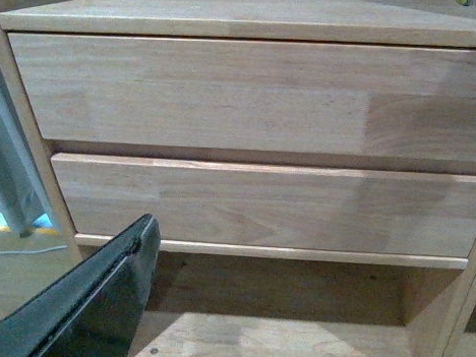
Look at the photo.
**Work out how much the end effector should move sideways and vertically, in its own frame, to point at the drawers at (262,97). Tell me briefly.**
Shift 1.1 inches left and 4.0 inches down.

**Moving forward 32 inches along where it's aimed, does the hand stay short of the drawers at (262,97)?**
Nope

